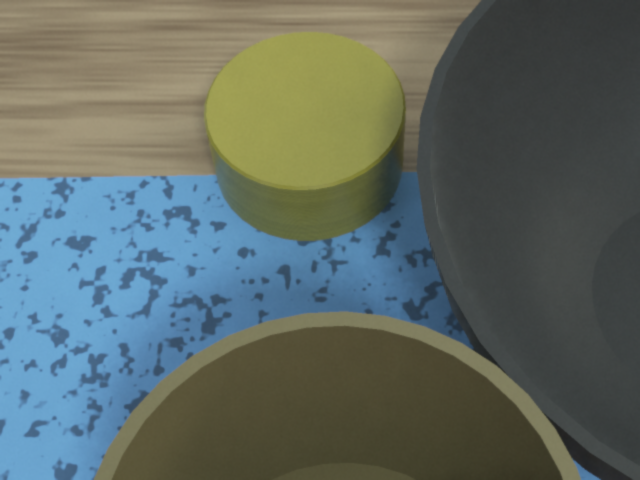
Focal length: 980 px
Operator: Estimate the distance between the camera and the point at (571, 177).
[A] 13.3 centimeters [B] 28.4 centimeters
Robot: B
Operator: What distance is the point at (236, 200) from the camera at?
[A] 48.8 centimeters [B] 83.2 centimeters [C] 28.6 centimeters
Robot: C
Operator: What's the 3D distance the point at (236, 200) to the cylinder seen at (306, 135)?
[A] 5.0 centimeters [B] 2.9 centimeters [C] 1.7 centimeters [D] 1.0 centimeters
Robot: B
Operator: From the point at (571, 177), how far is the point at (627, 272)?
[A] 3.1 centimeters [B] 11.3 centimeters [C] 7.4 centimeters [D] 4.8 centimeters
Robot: A
